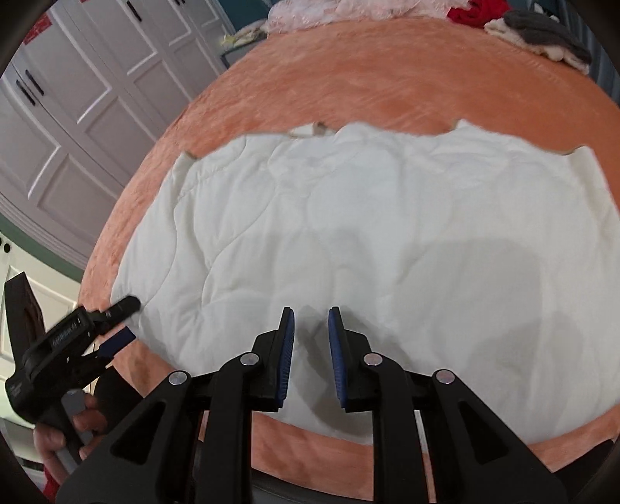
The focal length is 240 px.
Q: Given 0.68 meters, is the bed cover @ x=388, y=78 nearer the camera than that? (Y/N)
A: Y
Q: Judging by depth only, is the spot at pixel x=297, y=177 nearer to the viewer than the garment @ x=388, y=233? (Y/N)
A: N
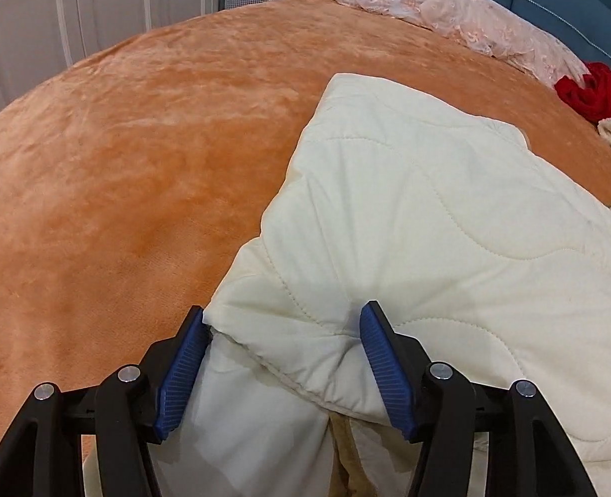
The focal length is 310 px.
Q: Given 0.08 meters, is the orange bedspread @ x=83, y=180 nearer the camera than that? (Y/N)
A: N
Q: Judging by depth only, is the spot at pixel x=64, y=249 nearer to the viewer than the spot at pixel x=207, y=359? (Y/N)
A: N
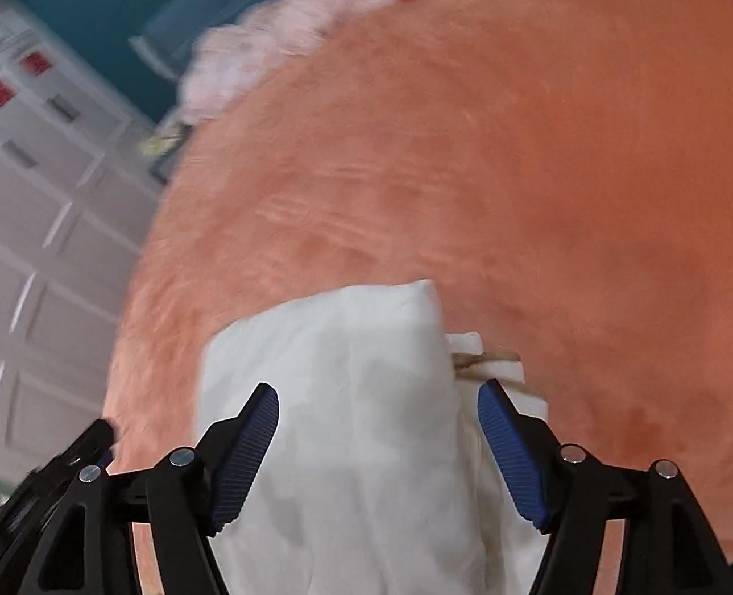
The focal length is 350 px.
Q: Given 3.3 meters, is the spot at pixel x=166, y=72 nearer the camera than that? (Y/N)
A: Y
Q: Judging by depth only, is the spot at pixel x=635, y=225 nearer to the viewer than the spot at pixel x=273, y=158? (Y/N)
A: Y
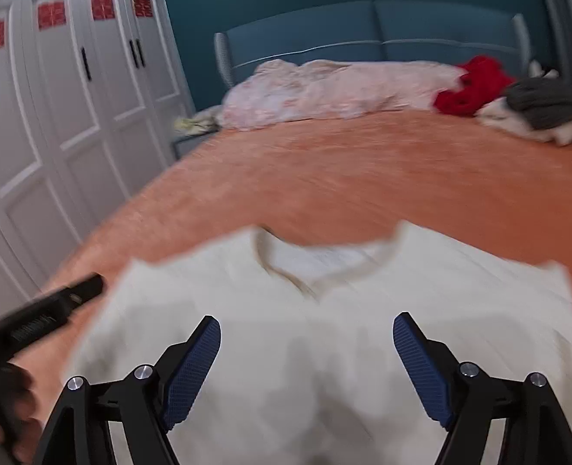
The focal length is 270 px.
Q: Given 0.9 meters, is the orange bedspread @ x=349, y=171 nearer the camera than that? (Y/N)
A: Y
Q: Judging by depth only, is the spot at pixel x=139, y=56 nearer to the viewer than the cream V-neck garment @ x=349, y=309? (Y/N)
A: N
